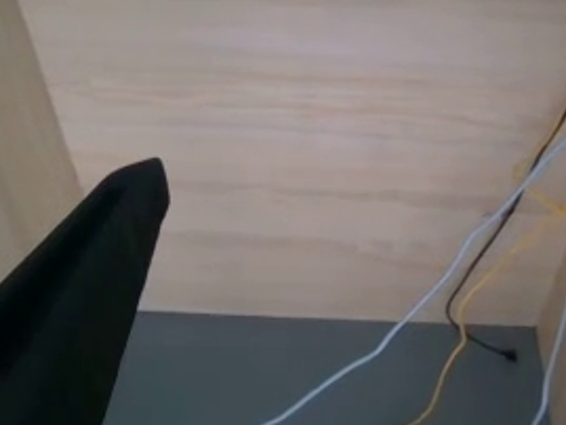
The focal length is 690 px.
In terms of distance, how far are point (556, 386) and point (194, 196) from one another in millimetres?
626

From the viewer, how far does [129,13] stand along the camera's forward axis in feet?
2.680

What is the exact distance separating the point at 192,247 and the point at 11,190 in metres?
0.329

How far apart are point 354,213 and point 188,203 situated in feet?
0.786

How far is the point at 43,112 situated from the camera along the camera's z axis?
895mm

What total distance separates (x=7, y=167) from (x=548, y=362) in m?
0.831

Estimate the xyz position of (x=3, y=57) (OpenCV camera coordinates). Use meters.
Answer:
(-0.297, -0.165, 0.803)

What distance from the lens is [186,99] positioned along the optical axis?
898 millimetres

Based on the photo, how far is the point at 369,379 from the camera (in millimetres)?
1126

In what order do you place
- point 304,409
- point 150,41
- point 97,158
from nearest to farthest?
point 150,41
point 97,158
point 304,409

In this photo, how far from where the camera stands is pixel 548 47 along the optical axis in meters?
0.779

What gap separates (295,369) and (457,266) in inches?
12.18

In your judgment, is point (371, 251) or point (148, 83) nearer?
point (148, 83)

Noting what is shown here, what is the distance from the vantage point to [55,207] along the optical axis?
0.954 meters

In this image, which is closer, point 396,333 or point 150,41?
point 150,41

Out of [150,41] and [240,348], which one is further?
[240,348]

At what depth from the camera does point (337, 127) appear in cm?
90.6

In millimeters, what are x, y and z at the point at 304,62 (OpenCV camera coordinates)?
(26, -176, 838)

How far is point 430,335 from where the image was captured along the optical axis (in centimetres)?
116.0

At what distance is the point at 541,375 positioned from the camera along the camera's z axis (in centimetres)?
110.4

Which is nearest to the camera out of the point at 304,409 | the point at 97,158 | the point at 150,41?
the point at 150,41

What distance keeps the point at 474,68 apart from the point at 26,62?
517 mm

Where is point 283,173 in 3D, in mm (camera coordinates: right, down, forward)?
(1, -51, 975)
